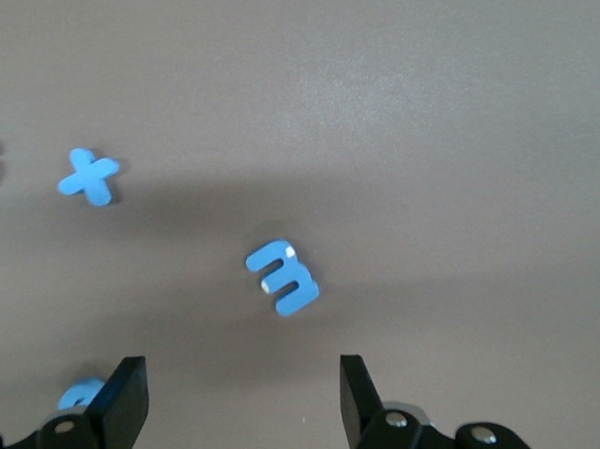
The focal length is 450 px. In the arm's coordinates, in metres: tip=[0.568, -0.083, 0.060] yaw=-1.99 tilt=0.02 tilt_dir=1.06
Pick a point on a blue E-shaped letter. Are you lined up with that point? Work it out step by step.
Blue E-shaped letter: at (283, 276)
Going straight down, the gripper lands at: (252, 311)
Offset right in the image ≈ 0.016 m
Offset up in the image ≈ 0.020 m
Image right, in the arm's axes = (cos(yaw), sin(yaw)) = (cos(-1.99), sin(-1.99)) = (-0.407, -0.913)
Image up, in the arm's axes = (-sin(yaw), cos(yaw)) = (0.913, -0.407)
Move = offset right × image right + offset up × image up = 0.016 × (-0.407, -0.913) + 0.020 × (0.913, -0.407) = (0.012, -0.023) m
Goal = tip + move = (0.568, -0.083) + (0.012, -0.023) = (0.580, -0.106) m
Distance to move = √(0.012² + (-0.023)²) = 0.026 m
Lined up (within 0.02 m)? 0.026 ≥ 0.02, so no
